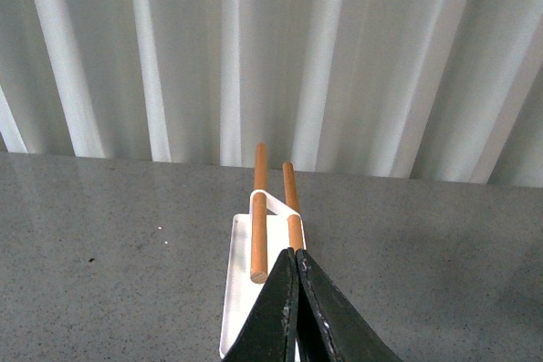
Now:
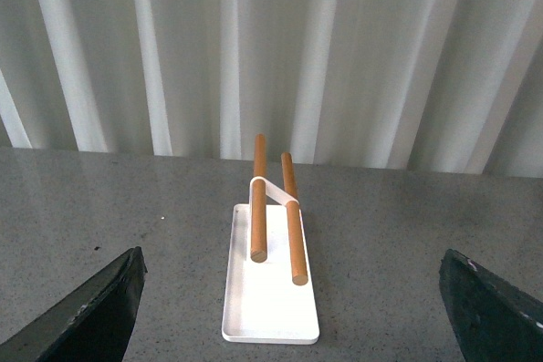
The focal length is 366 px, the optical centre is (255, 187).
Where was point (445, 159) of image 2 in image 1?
[450, 168]
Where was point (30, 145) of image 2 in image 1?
[26, 150]
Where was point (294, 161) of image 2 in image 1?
[295, 169]
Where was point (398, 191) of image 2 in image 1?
[401, 200]
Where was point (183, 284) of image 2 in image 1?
[180, 300]
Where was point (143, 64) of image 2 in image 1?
[142, 69]
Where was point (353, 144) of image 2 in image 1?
[356, 152]
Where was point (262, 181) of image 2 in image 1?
[262, 195]
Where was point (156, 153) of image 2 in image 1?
[154, 159]
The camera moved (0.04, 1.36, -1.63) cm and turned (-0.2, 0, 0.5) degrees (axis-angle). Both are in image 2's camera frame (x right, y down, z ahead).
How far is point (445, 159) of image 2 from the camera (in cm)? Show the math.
Same point in image 1: (450, 168)
Lens distortion: small
Without the rotation = (450, 168) rotated by (0.2, 0, -0.5) degrees = (450, 165)
Parallax in y = 165 - 159 = 6 px, too small to triangulate
Estimated depth ≈ 74.9 cm
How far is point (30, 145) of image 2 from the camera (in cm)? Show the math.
Same point in image 1: (26, 150)
Lens distortion: small
Without the rotation = (26, 150) rotated by (0.2, 0, -0.5) degrees = (26, 151)
Parallax in y = 151 - 145 = 6 px, too small to triangulate
Estimated depth ≈ 76.7 cm
